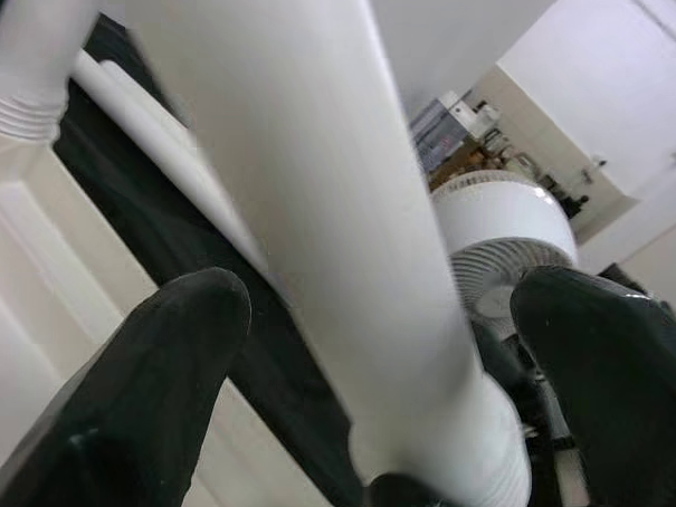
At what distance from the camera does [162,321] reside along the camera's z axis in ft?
0.235

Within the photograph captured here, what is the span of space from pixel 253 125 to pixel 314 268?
0.026m

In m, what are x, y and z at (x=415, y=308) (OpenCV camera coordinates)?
(0.014, 0.010, 0.082)

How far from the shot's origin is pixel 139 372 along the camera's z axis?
62 mm

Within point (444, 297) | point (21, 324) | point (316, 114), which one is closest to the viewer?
point (316, 114)

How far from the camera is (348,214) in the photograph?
0.070 meters

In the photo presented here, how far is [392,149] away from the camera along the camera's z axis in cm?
6.9

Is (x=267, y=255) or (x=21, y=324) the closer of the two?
(x=267, y=255)

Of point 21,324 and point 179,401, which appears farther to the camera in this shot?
point 21,324

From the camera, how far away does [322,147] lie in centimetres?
6.4

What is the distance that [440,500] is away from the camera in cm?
9.4

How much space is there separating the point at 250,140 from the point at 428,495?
3.11 inches

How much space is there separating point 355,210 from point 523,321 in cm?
4.4

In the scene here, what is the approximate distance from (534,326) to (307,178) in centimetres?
5.4

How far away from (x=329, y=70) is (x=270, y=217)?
26 millimetres

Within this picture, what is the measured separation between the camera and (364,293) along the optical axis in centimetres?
7.9

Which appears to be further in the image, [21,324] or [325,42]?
[21,324]

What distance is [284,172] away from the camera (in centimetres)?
7.1

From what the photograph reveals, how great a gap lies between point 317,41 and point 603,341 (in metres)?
0.064

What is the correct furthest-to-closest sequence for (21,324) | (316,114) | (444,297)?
(21,324), (444,297), (316,114)

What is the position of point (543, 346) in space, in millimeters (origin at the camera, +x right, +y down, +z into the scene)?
(40, 18, 87)

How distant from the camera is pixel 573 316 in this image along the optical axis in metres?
0.078

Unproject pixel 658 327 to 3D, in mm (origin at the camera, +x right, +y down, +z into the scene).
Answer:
(48, 11, 66)
